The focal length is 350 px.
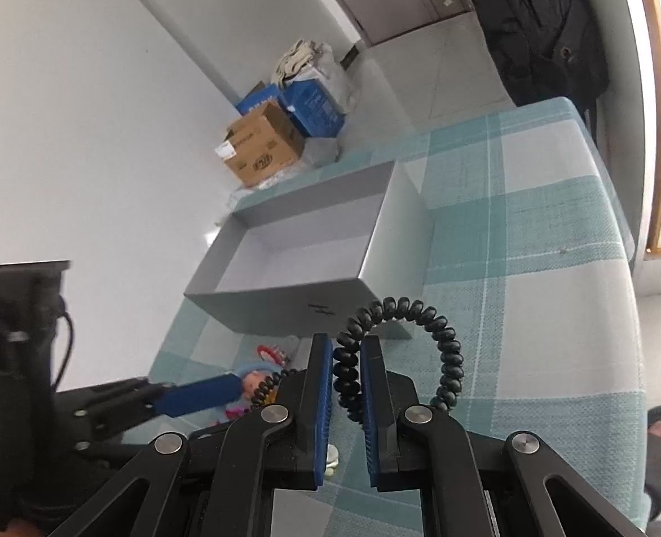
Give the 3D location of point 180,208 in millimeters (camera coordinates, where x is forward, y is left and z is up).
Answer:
(1183, 554, 215)

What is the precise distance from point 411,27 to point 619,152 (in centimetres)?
227.0

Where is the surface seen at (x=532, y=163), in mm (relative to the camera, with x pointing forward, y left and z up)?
(222, -152, 79)

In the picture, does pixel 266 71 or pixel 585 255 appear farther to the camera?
pixel 266 71

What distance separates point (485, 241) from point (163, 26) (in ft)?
5.116

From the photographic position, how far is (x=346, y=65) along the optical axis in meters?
2.152

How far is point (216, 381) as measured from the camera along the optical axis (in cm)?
20.3

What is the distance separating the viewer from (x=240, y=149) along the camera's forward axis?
47.94 inches

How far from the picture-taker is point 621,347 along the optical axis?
0.120m

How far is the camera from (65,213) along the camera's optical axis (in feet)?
2.775

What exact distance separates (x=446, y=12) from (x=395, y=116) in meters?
1.335

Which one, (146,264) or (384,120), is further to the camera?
(384,120)

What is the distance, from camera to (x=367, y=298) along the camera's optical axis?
0.589 ft

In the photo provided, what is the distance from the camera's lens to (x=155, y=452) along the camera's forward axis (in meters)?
0.065

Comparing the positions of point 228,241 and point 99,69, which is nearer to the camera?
point 228,241

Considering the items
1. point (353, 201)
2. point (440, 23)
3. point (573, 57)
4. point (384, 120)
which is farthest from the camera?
point (440, 23)

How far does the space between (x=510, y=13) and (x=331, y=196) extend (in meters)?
0.344

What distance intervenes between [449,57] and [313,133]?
2.661 ft

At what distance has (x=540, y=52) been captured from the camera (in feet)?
1.045

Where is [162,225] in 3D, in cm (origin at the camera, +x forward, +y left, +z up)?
(112.9, 59.7, 14.6)

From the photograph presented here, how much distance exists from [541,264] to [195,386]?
21.9cm

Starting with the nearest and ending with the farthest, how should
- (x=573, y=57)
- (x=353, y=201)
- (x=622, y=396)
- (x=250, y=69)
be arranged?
1. (x=622, y=396)
2. (x=353, y=201)
3. (x=573, y=57)
4. (x=250, y=69)

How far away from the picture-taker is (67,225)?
0.855 meters
